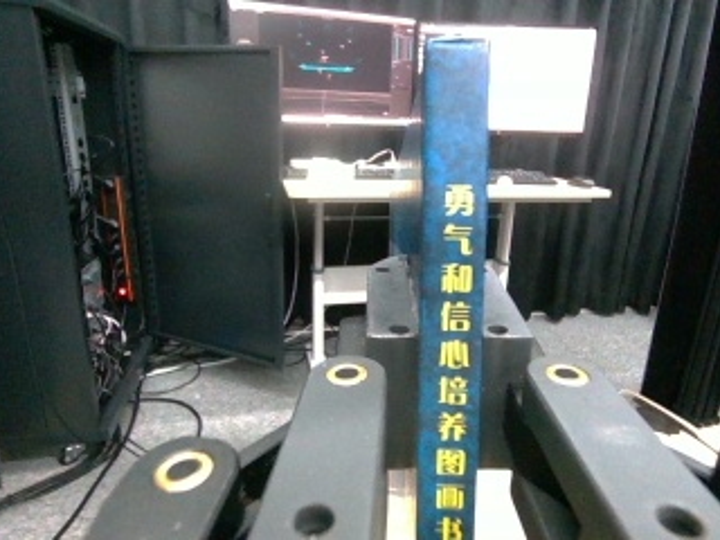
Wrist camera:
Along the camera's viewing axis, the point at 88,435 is 1.34 m out.
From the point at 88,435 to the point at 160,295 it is 0.61 m.
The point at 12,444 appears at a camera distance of 1.30 m.
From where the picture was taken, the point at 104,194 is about 1.64 m away.
